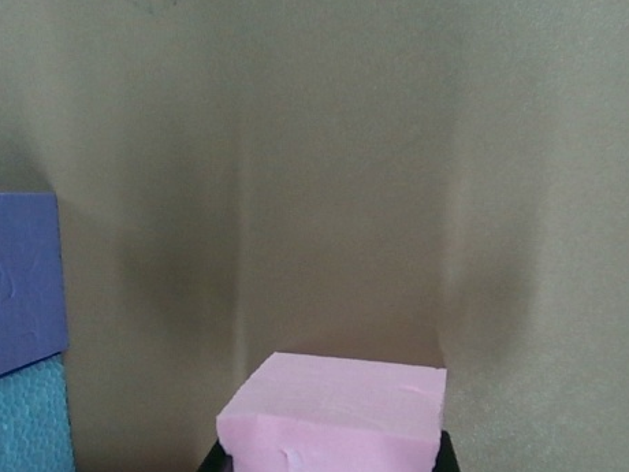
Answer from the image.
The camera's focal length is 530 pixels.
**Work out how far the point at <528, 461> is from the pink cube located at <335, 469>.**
About 8.3 cm, straight-line.

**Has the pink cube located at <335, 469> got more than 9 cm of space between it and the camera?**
Yes

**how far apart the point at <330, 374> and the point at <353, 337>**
Roughly 2.4 cm.

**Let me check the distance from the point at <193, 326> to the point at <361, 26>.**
approx 12.1 cm

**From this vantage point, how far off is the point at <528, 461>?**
That's 17.3 cm.

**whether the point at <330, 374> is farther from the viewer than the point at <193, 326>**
No

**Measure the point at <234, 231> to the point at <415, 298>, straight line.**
My estimate is 6.8 cm.

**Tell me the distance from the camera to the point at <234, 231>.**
Looks like 19.3 cm.

